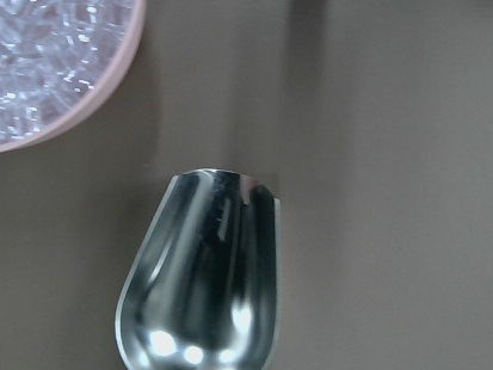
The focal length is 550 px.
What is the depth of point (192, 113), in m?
0.375
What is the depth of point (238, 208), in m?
0.348
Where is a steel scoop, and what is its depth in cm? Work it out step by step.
Pixel: (196, 313)
Endpoints: (116, 317), (276, 320)
Size in pixels = √((276 − 116)² + (320 − 317)²) = 160 px
Physical size ≈ 9.6 cm
Depth = focal length × physical size / size in pixels = 550 × 9.6 / 160 = 33.0 cm
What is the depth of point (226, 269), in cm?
33.6
